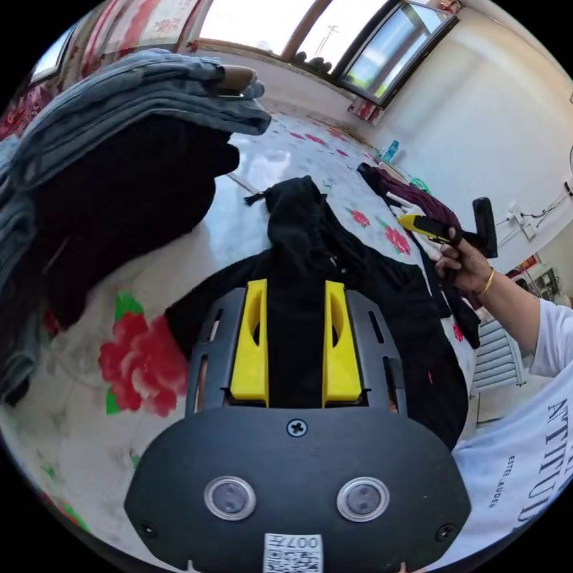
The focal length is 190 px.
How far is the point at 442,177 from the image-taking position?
4.348ft

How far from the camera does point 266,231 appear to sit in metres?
0.464

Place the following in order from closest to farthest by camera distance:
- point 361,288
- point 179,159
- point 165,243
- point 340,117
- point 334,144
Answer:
point 179,159 < point 165,243 < point 361,288 < point 334,144 < point 340,117

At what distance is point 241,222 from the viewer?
45.1cm

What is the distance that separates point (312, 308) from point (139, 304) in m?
0.322

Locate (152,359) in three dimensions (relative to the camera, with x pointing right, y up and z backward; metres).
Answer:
(-0.216, -0.117, -0.248)

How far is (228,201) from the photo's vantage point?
0.475 metres

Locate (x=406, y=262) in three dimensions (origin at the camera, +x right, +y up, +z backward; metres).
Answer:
(0.480, 0.097, -0.655)

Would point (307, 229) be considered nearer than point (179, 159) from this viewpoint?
No

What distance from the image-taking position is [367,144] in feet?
5.788

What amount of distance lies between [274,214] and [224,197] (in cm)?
16.5

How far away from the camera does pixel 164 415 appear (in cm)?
21.3

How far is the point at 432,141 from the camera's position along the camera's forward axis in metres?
1.216

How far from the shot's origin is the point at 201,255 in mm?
369

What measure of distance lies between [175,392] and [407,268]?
72.0cm

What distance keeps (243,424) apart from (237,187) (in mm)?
597

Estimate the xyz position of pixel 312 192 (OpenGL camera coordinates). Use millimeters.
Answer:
(71, 272, -501)

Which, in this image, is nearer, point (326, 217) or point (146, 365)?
point (146, 365)

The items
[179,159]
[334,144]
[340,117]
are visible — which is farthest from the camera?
[340,117]

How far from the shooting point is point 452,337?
1.822ft

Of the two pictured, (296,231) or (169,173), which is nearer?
(169,173)

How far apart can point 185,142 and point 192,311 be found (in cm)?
25.4

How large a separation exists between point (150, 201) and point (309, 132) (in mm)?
1376
